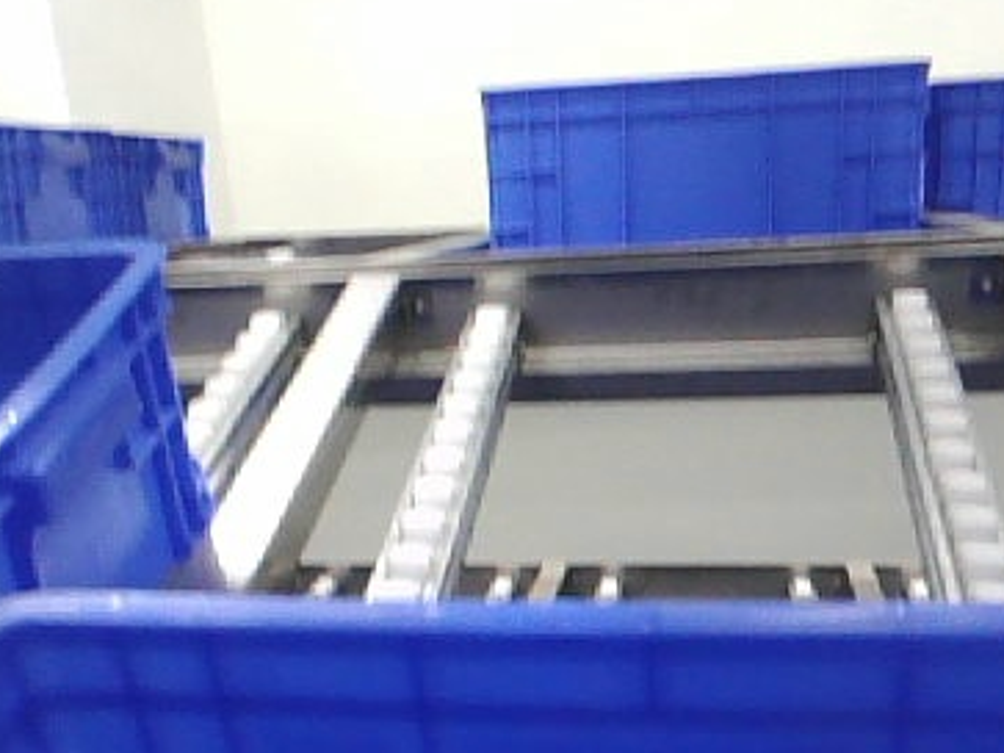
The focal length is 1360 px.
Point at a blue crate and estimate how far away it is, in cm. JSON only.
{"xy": [789, 150], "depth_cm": 136.7}
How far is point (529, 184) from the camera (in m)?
1.416
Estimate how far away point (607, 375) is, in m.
1.057
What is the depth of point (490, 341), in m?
1.003
